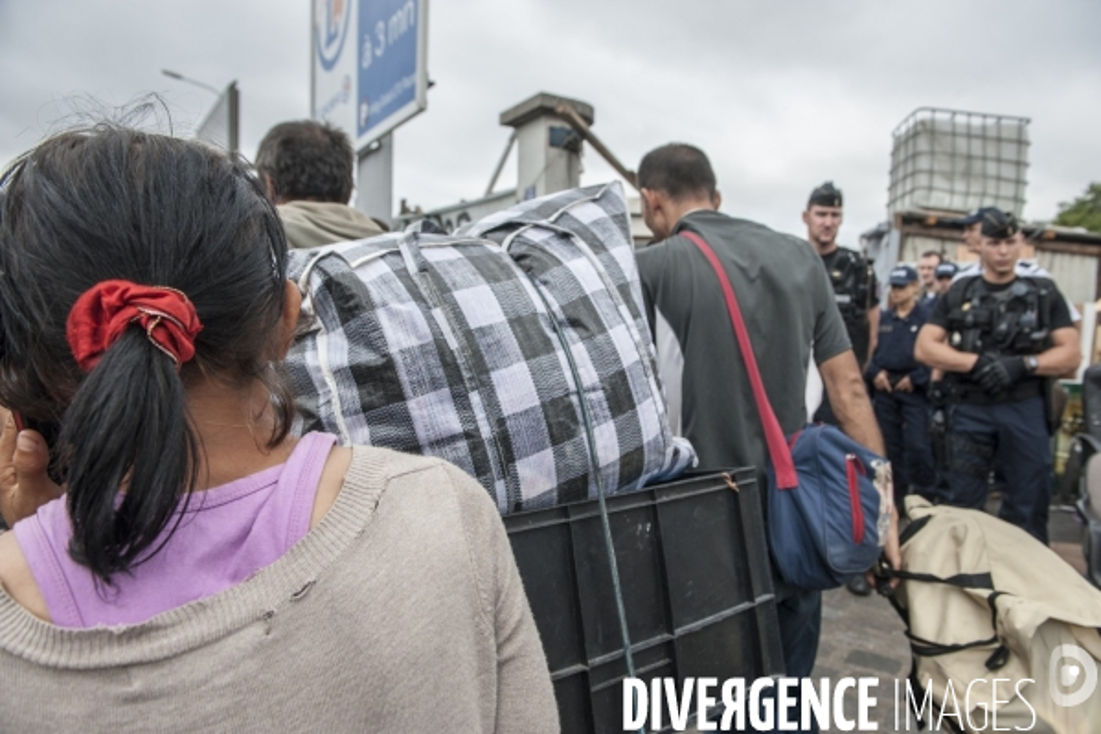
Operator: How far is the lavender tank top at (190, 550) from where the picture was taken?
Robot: 85.6 centimeters
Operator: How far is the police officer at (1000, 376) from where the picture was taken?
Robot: 346.0 centimeters
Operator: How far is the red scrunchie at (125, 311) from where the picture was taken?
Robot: 81.0 centimeters
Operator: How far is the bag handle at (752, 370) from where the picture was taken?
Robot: 201.0 centimeters
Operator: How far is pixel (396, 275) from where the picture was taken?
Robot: 125.2 centimeters
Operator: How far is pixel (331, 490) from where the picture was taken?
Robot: 91.7 centimeters
